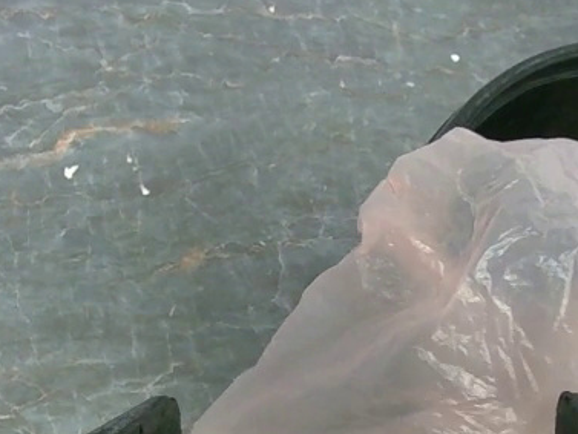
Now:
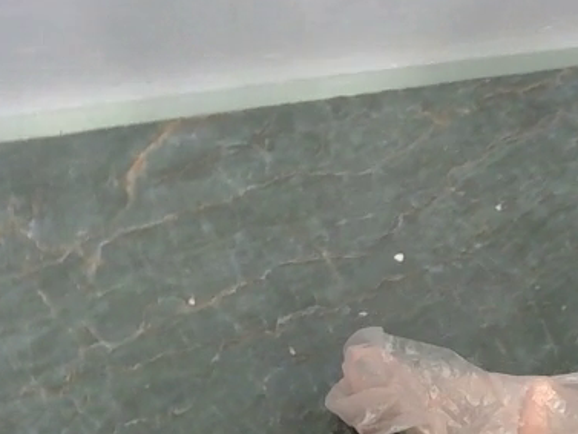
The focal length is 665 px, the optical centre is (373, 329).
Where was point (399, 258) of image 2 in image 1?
[454, 58]
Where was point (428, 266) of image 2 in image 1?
[476, 75]
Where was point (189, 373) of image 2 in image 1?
[249, 60]
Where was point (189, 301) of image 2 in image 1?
[269, 7]
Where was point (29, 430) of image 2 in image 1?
[98, 40]
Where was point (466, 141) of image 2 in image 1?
[540, 0]
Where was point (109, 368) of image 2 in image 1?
[183, 26]
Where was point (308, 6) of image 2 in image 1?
out of view
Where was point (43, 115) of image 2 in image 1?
out of view
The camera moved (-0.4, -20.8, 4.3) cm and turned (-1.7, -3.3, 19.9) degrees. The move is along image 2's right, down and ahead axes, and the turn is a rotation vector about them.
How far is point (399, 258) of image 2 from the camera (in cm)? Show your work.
Same point in image 1: (454, 58)
Lens distortion: small
With the camera's turn undone = (454, 58) rotated by (1.7, 3.3, -19.9) degrees = (391, 15)
Disparity in y = 15 - 258 = -243 px
Pixels from centre = 15 - 329 = -314 px
Depth = (focal length * move down - pixels from centre * move ahead) / disparity = (665 * (-20.8) - (-314) * 4.3) / (-243) = (-13832 - (-1350.2)) / (-243) = -12481.8 / (-243) = 51.4 cm
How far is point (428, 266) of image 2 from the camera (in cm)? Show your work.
Same point in image 1: (476, 75)
Lens distortion: small
With the camera's turn undone = (476, 75) rotated by (1.7, 3.3, -19.9) degrees = (418, 24)
Disparity in y = 24 - 266 = -242 px
Pixels from centre = 24 - 329 = -305 px
Depth = (focal length * move down - pixels from centre * move ahead) / disparity = (665 * (-20.8) - (-305) * 4.3) / (-242) = (-13832 - (-1311.5)) / (-242) = -12520.5 / (-242) = 51.7 cm
